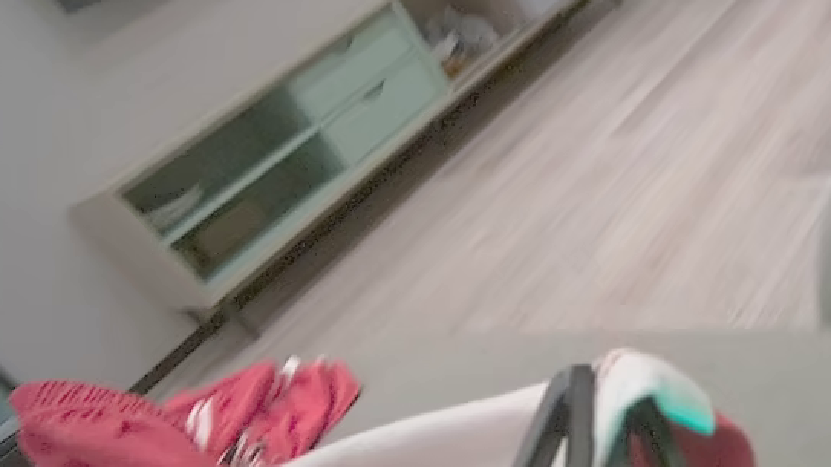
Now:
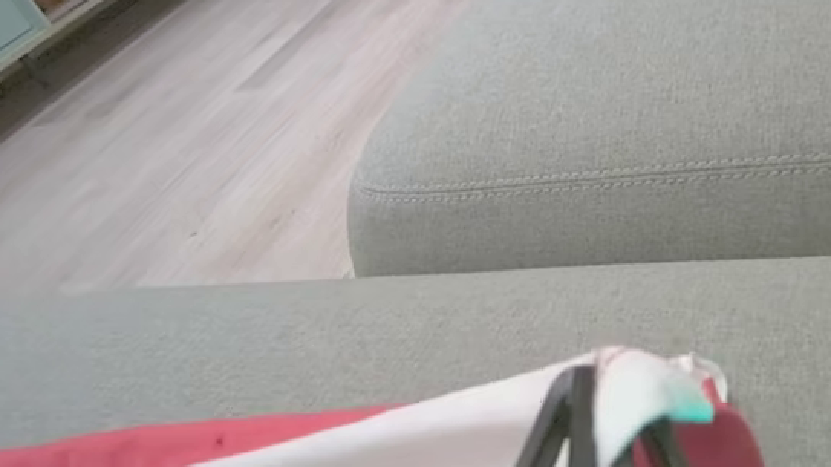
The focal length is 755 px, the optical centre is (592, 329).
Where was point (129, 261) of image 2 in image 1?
[523, 297]
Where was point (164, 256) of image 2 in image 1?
[554, 293]
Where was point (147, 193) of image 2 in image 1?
[536, 235]
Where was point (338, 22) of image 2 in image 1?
[704, 64]
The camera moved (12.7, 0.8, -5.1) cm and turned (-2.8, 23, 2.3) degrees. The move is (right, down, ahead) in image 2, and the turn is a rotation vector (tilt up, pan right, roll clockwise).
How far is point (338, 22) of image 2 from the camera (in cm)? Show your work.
Match in image 1: (704, 64)
Lens distortion: small
With the camera's turn undone = (704, 64) rotated by (2.8, -23, -2.3) degrees = (383, 16)
Parallax in x = 383 − 338 = 45 px
Pixels from centre = 383 − 592 = -209 px
Depth = (focal length × move right − pixels from centre × move ahead) ÷ parallax = (755 × 12.7 − (-209) × (-5.1)) ÷ 45 = (9588.5 − 1065.9) ÷ 45 = 8522.6 ÷ 45 = 189.4 cm
